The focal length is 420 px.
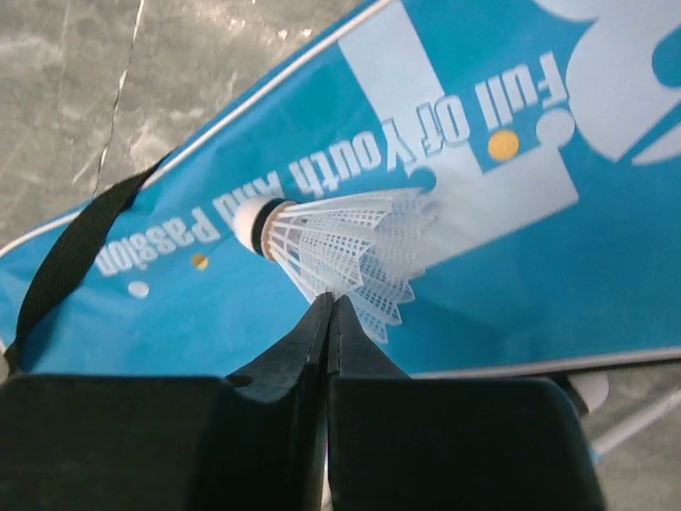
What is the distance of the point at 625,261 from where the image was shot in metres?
0.158

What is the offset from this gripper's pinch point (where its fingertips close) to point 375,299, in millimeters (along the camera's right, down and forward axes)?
(17, 1, 31)

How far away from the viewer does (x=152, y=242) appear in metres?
0.197

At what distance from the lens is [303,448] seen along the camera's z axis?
6.1cm

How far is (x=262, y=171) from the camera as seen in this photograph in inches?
7.18

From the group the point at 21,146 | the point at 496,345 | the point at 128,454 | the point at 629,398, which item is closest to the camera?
the point at 128,454

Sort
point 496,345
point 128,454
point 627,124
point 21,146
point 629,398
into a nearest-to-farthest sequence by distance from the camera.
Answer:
1. point 128,454
2. point 627,124
3. point 496,345
4. point 629,398
5. point 21,146

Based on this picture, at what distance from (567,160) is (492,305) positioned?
2.48 inches

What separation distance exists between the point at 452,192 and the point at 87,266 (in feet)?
0.592

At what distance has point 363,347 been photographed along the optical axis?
0.096m

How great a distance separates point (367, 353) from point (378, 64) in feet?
0.393

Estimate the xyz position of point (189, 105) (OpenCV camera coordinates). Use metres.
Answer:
(-0.078, -0.072, 0.203)

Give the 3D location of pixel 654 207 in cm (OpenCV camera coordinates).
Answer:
(11.3, -1.7, 15.2)

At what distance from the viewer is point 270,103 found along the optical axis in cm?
17.4

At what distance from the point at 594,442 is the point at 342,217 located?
0.529 ft

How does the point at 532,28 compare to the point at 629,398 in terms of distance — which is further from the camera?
the point at 629,398

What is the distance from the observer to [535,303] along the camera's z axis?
0.551 feet

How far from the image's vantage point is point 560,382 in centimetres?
18.2

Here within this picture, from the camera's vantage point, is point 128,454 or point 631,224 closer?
point 128,454

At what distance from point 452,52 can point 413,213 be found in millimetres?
63

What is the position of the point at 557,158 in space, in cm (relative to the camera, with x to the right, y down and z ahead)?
(7.8, -3.6, 15.6)

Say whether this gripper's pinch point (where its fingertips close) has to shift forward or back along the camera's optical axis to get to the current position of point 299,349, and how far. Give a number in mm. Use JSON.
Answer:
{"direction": "back", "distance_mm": 55}

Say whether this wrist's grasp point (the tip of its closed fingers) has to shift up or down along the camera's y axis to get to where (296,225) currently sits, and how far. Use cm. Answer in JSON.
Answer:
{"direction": "up", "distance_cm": 3.0}

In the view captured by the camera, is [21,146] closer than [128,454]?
No

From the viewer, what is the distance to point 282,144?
178mm

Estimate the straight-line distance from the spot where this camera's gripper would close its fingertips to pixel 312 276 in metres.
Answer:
0.027

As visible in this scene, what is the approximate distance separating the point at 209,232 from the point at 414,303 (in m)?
0.099
